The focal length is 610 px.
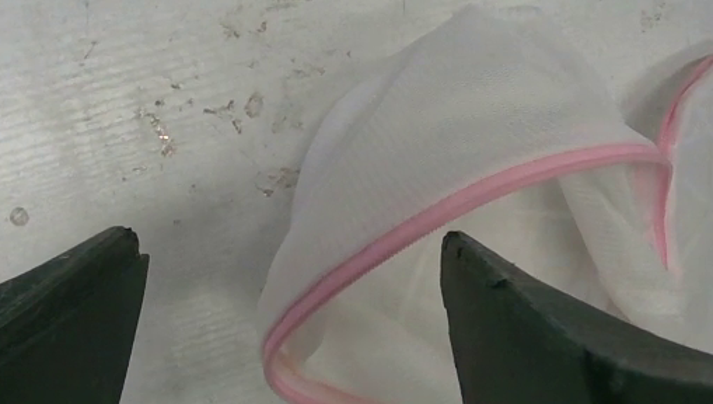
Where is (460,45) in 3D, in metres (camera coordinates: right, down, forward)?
(0.033, -0.051, 0.196)

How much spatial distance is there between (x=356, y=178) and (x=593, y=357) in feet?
0.341

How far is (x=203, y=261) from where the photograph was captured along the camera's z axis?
0.242 metres

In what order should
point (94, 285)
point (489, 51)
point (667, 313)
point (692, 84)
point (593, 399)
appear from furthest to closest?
1. point (692, 84)
2. point (667, 313)
3. point (489, 51)
4. point (94, 285)
5. point (593, 399)

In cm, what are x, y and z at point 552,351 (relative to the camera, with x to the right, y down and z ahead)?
(2.5, 1.9, 8.2)

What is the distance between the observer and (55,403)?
0.097m

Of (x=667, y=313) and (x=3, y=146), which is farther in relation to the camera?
(x=667, y=313)

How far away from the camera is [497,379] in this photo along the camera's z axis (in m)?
0.107

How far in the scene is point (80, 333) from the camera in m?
0.107

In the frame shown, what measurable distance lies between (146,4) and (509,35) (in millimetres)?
138

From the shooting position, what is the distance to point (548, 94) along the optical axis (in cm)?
18.4

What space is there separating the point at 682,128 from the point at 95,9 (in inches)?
11.15

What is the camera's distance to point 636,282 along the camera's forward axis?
0.241m

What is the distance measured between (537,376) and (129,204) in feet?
0.607

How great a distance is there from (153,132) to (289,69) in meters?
0.061

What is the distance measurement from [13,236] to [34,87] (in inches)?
2.23

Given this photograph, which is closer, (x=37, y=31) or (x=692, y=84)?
(x=37, y=31)

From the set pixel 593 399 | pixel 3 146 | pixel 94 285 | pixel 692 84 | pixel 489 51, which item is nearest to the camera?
pixel 593 399

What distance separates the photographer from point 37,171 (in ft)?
0.721

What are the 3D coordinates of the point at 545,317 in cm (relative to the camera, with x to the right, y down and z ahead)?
(2.8, 1.7, 9.2)

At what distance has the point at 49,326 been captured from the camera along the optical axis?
94 millimetres

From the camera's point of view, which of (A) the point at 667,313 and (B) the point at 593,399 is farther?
(A) the point at 667,313

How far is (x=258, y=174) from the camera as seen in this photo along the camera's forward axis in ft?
0.813
